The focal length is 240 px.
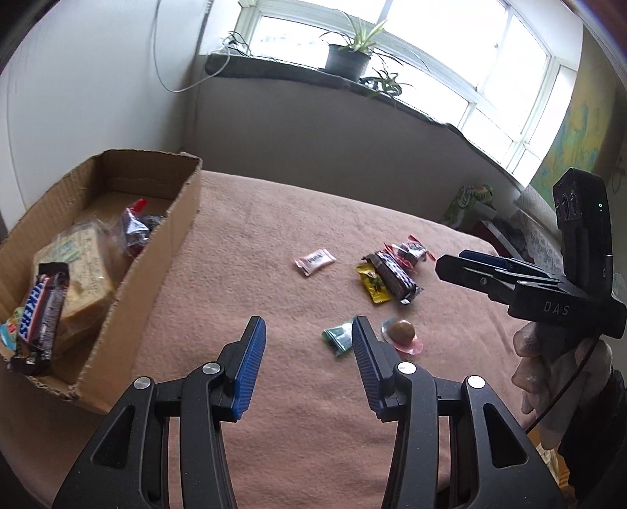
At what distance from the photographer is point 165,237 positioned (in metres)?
0.168

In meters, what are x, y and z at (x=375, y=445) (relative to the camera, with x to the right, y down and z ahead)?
(0.051, 0.141, 0.139)

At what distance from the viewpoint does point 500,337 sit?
26.3 centimetres

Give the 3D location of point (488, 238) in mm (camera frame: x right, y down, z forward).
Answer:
(714, -88, 760)

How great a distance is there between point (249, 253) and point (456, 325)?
266mm

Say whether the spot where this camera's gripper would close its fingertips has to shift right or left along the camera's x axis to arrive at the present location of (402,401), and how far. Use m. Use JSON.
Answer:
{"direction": "right", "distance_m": 0.029}

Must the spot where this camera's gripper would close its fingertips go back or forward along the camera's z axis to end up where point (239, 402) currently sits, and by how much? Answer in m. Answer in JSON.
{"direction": "back", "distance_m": 0.062}

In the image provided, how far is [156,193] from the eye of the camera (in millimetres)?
253

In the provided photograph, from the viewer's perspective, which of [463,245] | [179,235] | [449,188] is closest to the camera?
[179,235]

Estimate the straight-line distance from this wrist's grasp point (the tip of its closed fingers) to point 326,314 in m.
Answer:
0.093

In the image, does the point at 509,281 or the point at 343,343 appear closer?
the point at 509,281

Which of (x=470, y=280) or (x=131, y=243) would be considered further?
(x=131, y=243)

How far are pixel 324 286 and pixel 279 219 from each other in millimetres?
109

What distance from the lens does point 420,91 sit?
119.4 cm

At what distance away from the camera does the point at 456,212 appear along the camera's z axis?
2.994 ft

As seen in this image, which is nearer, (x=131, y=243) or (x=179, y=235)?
(x=131, y=243)

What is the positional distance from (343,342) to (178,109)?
72.0 cm

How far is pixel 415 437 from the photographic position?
0.142 feet

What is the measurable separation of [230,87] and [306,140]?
302 millimetres

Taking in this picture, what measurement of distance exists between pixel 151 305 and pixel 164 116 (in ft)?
1.804

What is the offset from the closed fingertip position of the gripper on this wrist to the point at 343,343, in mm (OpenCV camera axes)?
(30, 35, 63)

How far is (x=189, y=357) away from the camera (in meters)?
0.152

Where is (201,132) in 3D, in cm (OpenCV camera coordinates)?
(-34.2, -41.0, 63.7)

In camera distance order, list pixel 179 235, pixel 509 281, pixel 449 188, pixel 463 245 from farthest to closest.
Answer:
pixel 449 188 > pixel 463 245 > pixel 179 235 > pixel 509 281

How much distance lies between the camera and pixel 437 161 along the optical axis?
78.6 cm

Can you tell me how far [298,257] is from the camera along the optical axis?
26.1 cm

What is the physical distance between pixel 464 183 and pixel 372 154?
479 millimetres
